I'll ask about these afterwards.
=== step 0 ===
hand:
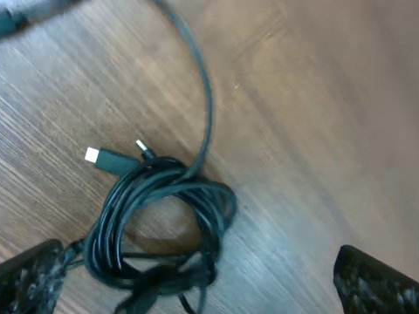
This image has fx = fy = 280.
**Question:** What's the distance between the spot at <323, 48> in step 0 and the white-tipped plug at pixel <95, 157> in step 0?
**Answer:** ~16.5 cm

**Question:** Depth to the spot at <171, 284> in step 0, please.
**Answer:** It's 18.5 cm away.

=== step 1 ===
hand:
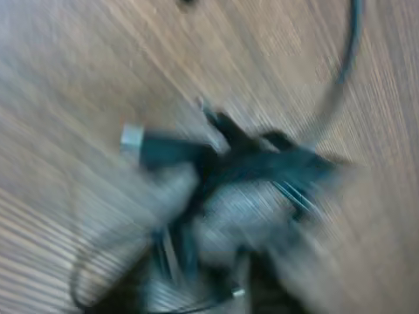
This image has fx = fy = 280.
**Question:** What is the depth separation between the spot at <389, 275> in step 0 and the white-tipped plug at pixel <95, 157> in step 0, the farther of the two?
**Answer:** About 9.5 cm further away.

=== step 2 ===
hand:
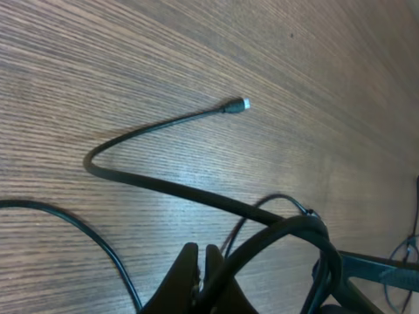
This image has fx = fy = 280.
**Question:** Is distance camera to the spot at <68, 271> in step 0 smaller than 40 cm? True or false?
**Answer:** True

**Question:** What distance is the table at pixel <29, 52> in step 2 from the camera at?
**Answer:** Roughly 13.2 cm from the viewpoint.

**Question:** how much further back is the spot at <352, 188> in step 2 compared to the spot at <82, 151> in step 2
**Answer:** Around 23.2 cm, I think.

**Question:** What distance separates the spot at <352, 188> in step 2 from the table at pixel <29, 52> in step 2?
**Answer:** That's roughly 38.4 cm.

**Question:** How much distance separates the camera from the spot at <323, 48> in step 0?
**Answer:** I'd estimate 19.2 cm.

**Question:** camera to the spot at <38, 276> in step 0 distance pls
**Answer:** Roughly 7.9 cm from the viewpoint.

